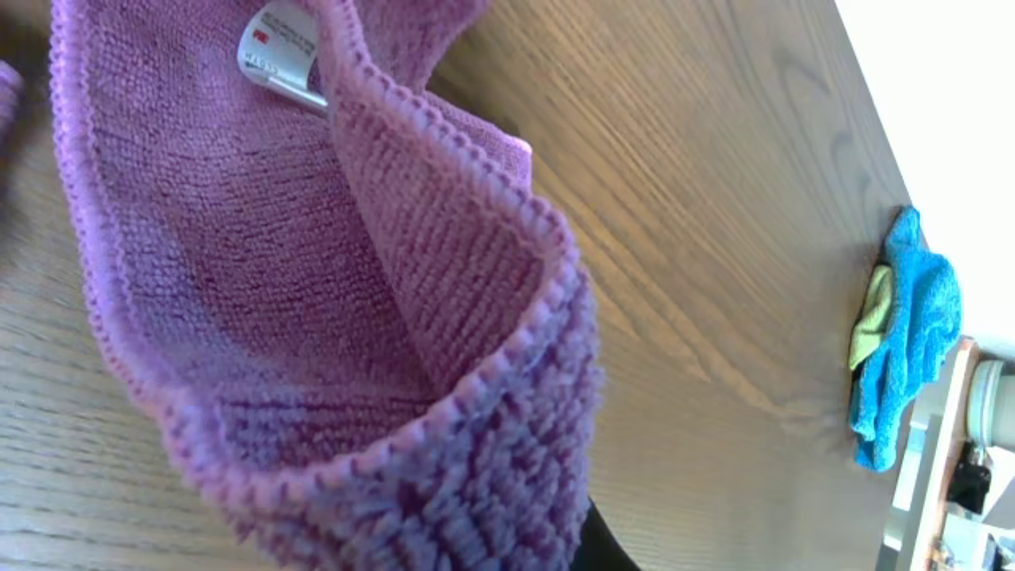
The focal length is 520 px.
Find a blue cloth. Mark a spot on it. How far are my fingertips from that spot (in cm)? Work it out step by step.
Where the fingertips would meet: at (506, 469), depth ≈ 9.5 cm
Blue cloth: at (925, 318), depth ≈ 53.9 cm
Forward = object depth − fingertip depth = 53.9 − 9.5 = 44.4 cm
Right of the fingertips ≈ 43.8 cm
Down from the fingertips ≈ -0.1 cm
Distance = √(forward² + right² + down²) = √(44.4² + 43.8² + (-0.1)²) = 62.4 cm
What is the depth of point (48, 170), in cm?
13.4
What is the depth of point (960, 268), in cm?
78.5
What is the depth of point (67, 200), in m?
0.137
